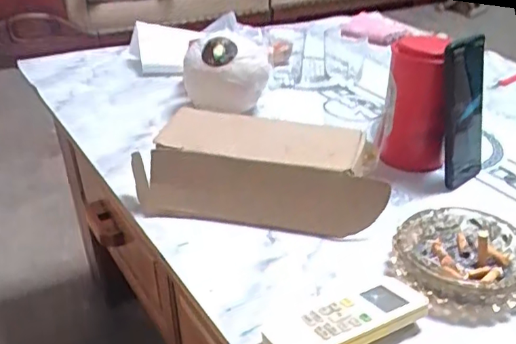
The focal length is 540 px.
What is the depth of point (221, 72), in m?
0.782
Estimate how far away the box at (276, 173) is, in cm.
56.4
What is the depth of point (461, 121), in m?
0.629
